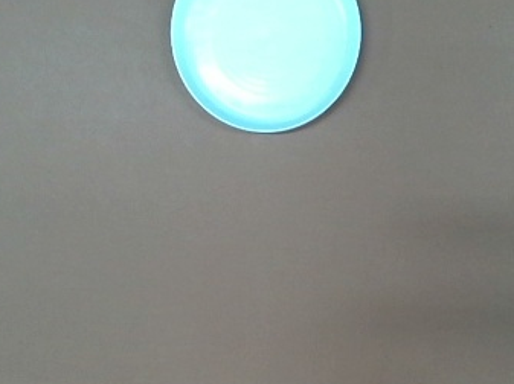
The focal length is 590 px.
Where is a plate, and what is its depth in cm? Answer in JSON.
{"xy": [266, 31], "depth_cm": 58.2}
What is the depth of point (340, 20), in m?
0.574
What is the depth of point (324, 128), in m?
0.605
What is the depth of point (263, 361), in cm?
66.0
